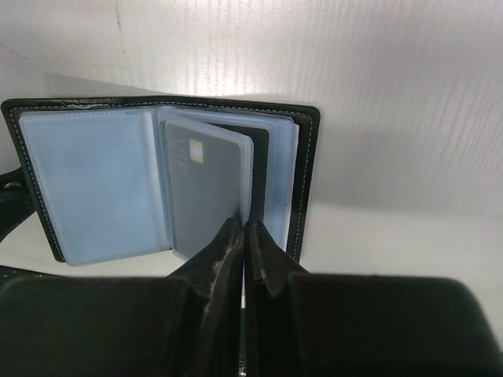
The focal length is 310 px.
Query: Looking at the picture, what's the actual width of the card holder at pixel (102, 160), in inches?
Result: 3.7 inches
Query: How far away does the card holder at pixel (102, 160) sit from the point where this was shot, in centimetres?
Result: 16.0 centimetres
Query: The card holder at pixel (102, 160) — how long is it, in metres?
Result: 0.149 metres
